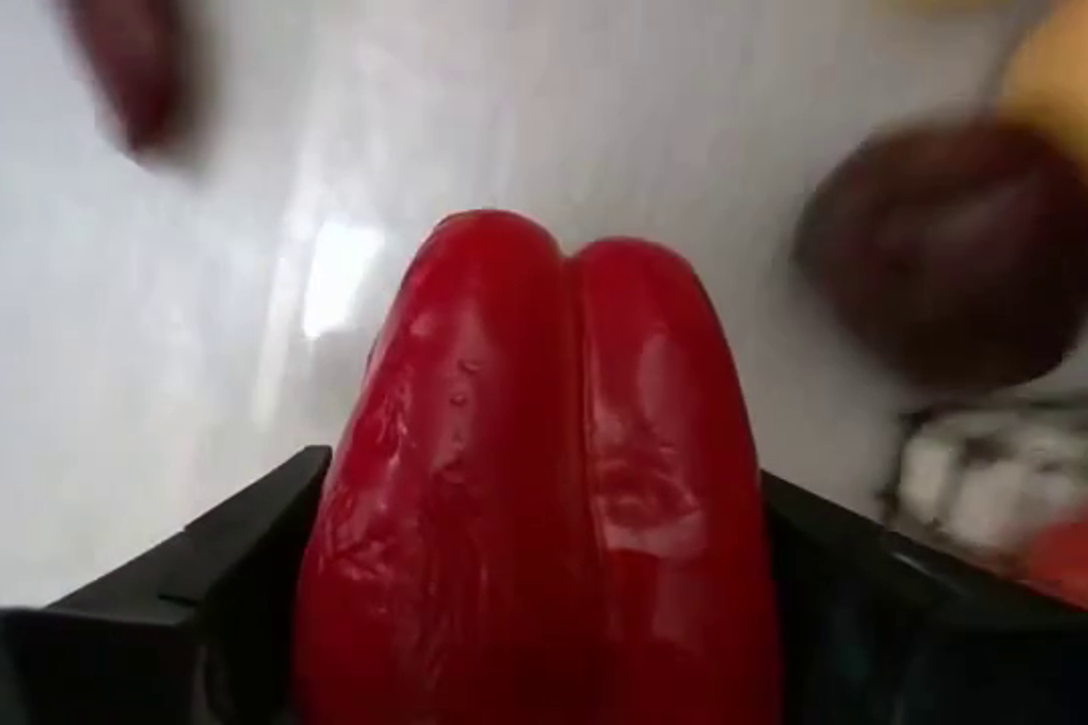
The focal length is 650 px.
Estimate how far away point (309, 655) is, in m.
0.064
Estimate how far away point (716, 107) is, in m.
0.217
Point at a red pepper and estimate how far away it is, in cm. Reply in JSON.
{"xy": [536, 587], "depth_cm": 6.0}
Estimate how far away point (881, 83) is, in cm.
21.6
